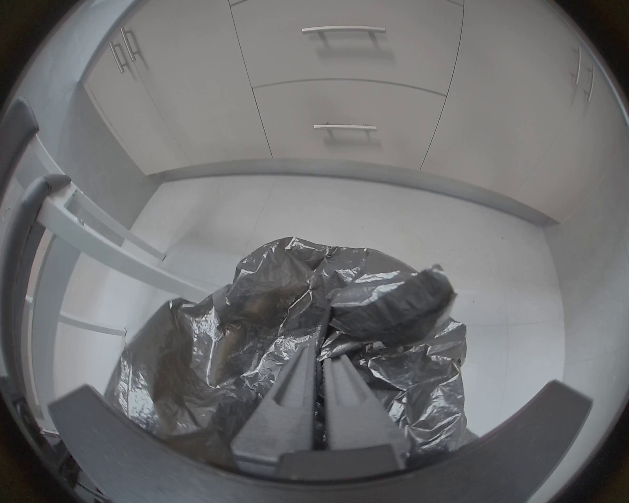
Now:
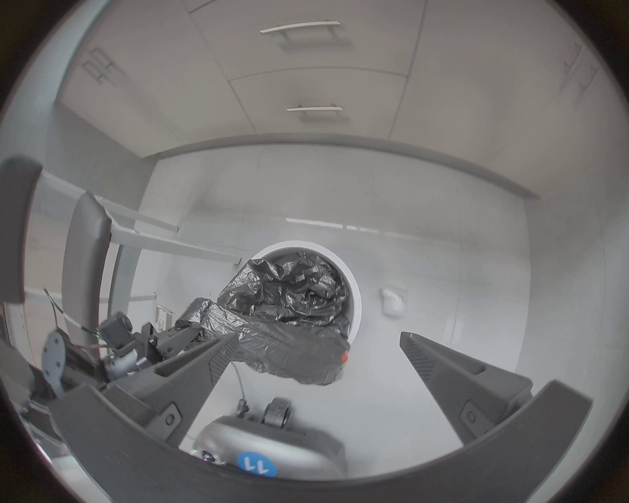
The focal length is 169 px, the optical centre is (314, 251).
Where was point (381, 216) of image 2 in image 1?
[416, 257]
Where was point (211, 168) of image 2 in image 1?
[216, 195]
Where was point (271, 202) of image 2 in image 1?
[281, 237]
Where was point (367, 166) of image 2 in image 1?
[394, 202]
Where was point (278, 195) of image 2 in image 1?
[291, 229]
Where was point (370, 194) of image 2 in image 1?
[401, 232]
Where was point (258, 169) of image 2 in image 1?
[269, 199]
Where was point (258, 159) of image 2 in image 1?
[270, 190]
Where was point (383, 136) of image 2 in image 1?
[414, 166]
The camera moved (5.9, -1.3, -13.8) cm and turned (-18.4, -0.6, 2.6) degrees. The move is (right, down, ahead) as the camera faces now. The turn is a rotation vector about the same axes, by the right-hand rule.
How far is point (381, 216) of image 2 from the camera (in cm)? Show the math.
Same point in image 1: (416, 257)
Lens distortion: too large to triangulate
Depth ≈ 53.9 cm
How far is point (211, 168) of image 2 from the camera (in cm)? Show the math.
Same point in image 1: (216, 195)
Lens distortion: too large to triangulate
Depth ≈ 65.7 cm
